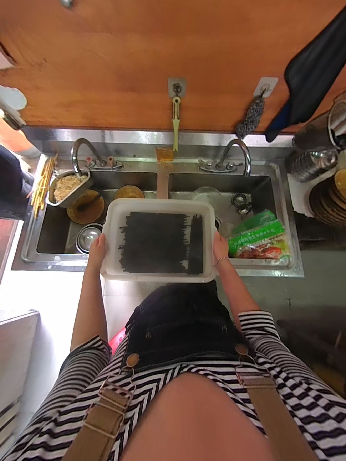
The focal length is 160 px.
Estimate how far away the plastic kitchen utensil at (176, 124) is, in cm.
61.4
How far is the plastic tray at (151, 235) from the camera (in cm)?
61.1
